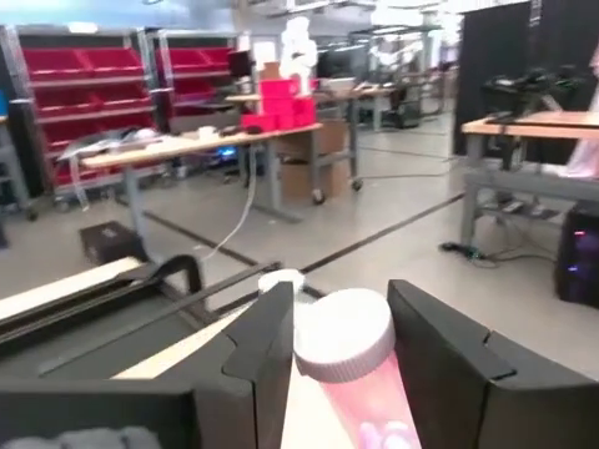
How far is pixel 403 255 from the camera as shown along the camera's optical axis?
2.699 metres

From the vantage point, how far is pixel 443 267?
2.503m

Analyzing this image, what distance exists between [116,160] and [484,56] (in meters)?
3.135

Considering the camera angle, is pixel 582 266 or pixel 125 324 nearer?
pixel 125 324

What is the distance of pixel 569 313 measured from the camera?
1.984 metres

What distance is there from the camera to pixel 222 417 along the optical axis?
4.4 cm

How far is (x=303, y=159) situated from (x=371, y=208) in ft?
2.431

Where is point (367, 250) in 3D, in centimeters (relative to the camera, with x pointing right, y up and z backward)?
(46.9, -17.6, -278.9)

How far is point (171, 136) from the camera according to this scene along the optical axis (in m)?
2.845

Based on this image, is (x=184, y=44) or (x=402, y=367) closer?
(x=402, y=367)

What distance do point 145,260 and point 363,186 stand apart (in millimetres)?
2309

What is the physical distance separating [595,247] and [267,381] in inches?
92.82

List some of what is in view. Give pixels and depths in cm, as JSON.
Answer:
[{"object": "white cap", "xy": [343, 337], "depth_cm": 9.7}]

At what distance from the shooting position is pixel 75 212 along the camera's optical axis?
12.756ft

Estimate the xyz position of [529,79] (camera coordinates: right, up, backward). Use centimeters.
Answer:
(134.6, 85.0, -234.2)

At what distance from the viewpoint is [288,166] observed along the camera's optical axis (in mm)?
3742

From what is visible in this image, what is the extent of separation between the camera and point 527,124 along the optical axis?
2.116 metres

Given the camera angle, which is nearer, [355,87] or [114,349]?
[114,349]
